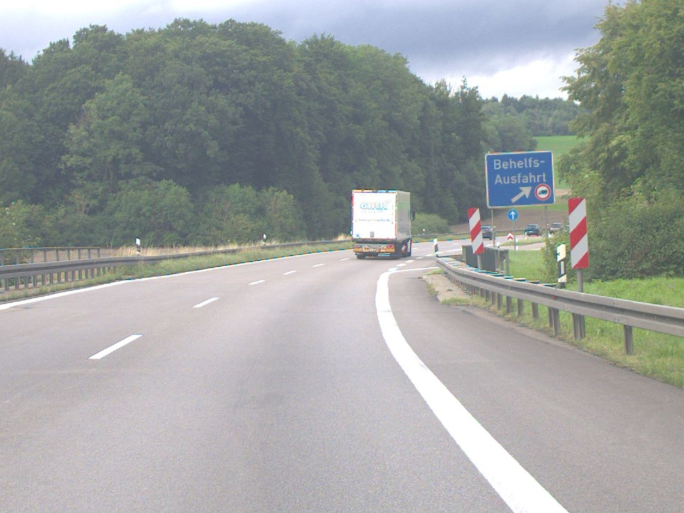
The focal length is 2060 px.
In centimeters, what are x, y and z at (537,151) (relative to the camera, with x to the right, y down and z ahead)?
(720, -385, 7620)

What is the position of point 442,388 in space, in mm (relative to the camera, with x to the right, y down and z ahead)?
(1004, 1312, 20589)

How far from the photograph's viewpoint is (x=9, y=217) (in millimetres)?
67792

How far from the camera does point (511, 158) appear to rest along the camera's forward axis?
76.3 m

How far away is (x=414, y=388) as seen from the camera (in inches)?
812

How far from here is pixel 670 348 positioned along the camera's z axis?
87.3ft

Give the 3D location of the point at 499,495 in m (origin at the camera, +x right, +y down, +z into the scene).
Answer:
(0.93, 1.40, 12.20)

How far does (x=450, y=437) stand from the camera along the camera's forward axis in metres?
15.6

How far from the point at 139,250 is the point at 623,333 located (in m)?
43.9

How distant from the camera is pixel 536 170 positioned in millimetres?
76245

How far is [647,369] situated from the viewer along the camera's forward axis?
23528 mm

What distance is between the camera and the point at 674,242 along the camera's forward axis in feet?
159

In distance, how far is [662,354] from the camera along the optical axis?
25.2m
